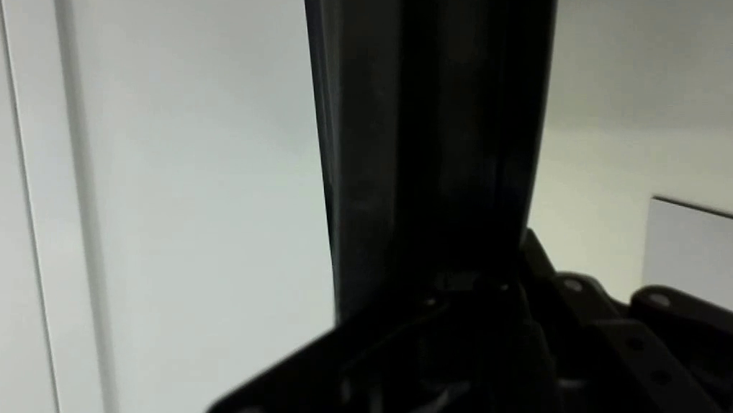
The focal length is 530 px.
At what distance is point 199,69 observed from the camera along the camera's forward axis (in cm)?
61.4

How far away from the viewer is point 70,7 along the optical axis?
588 millimetres

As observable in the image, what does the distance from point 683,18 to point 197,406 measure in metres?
0.664

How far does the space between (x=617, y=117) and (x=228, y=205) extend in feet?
1.441

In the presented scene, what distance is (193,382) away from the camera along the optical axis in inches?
26.64

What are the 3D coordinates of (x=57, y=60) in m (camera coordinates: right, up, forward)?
(-0.328, 0.155, 0.590)

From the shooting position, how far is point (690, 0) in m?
0.351

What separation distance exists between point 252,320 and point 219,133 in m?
0.234

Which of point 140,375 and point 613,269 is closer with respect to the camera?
point 613,269

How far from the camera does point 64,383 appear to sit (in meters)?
0.645

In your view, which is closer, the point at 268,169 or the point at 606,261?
the point at 606,261

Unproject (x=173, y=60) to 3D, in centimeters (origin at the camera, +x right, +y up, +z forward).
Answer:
(-21.5, 16.3, 60.9)

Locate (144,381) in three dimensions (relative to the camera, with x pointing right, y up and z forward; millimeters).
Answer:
(-269, -213, 667)

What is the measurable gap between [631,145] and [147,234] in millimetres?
525

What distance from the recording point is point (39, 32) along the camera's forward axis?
0.584 m

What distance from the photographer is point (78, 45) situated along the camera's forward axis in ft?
1.948

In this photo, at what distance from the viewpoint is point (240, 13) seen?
60.9 centimetres

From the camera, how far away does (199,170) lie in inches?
24.91

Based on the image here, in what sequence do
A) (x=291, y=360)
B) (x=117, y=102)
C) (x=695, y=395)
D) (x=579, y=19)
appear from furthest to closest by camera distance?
(x=117, y=102), (x=579, y=19), (x=291, y=360), (x=695, y=395)

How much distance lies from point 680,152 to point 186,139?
0.505 meters

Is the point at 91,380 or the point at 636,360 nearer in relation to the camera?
the point at 636,360

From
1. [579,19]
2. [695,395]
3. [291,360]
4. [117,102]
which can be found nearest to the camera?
[695,395]

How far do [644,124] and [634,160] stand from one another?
3.1 cm
